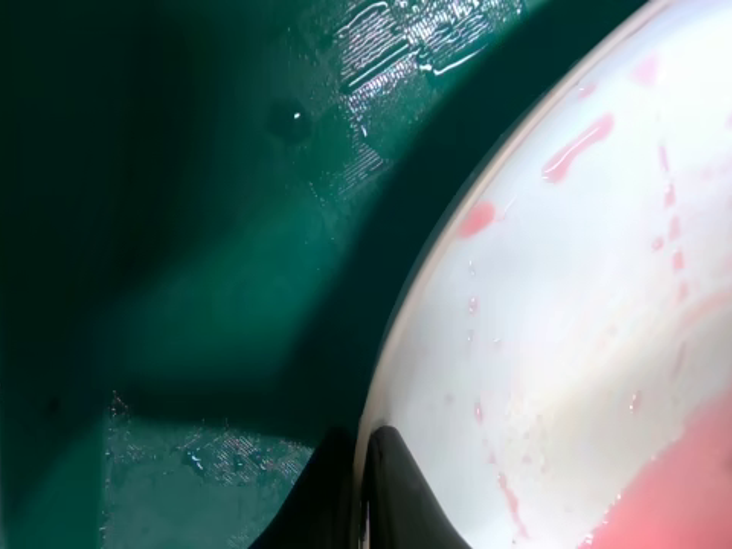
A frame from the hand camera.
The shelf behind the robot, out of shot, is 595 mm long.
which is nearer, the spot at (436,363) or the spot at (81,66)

the spot at (81,66)

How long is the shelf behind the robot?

The shelf is 595 mm long.

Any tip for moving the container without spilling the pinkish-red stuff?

Keep it level, move slowly

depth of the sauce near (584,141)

8.7 cm

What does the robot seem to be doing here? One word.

Grasping

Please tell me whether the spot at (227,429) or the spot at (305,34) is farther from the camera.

the spot at (227,429)

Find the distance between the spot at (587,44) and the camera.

8.2 cm

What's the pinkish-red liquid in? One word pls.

Dish

